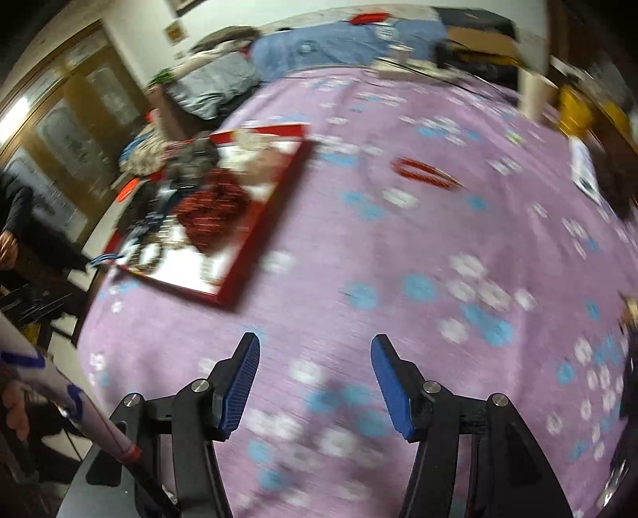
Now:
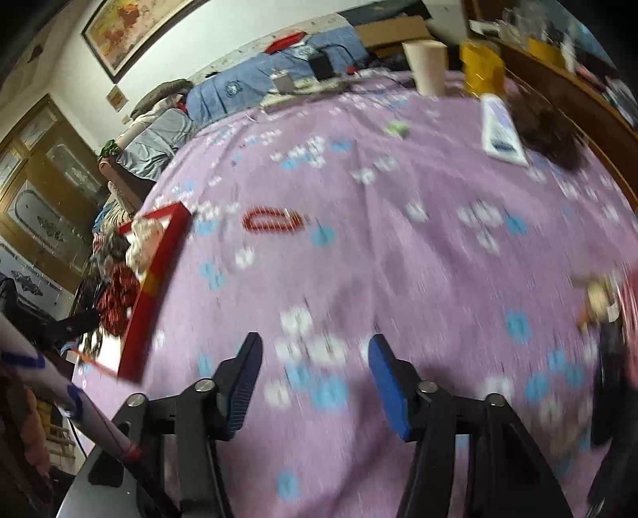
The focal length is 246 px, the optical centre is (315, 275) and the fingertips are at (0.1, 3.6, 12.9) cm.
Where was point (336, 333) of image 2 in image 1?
[500, 285]
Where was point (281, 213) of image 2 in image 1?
[433, 170]
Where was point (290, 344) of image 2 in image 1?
[463, 286]
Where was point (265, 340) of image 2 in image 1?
[439, 279]
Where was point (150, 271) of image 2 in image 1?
[278, 183]
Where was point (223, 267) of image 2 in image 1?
[376, 201]
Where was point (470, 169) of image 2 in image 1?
[568, 193]
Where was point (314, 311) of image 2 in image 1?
[483, 262]
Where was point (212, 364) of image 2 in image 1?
[376, 296]
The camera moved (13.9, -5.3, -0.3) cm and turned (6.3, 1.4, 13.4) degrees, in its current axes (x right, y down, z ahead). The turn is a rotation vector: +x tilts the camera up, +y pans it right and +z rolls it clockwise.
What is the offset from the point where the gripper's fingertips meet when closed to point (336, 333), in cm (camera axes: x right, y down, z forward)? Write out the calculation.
In image 1: (500, 285)
Lens distortion: too large to triangulate
Depth ≈ 17.4 cm
Right of the camera ≈ 1.6 cm
Down from the camera ≈ 4.3 cm
Offset = (right, down, depth) − fingertips = (1.6, 4.3, 17.4) − (0.1, 3.6, 12.9) = (1.5, 0.7, 4.5) cm
Is that point where the fingertips would close? no
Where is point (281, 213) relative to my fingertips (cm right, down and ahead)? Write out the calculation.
In image 1: (433, 170)
Lens distortion: too large to triangulate
Depth ≈ 26.1 cm
Right of the camera ≈ -3.7 cm
Down from the camera ≈ -6.7 cm
Offset = (right, down, depth) − fingertips = (-3.7, -6.7, 26.1) − (0.1, 3.6, 12.9) = (-3.8, -10.3, 13.2) cm
Is that point where the fingertips would close? no
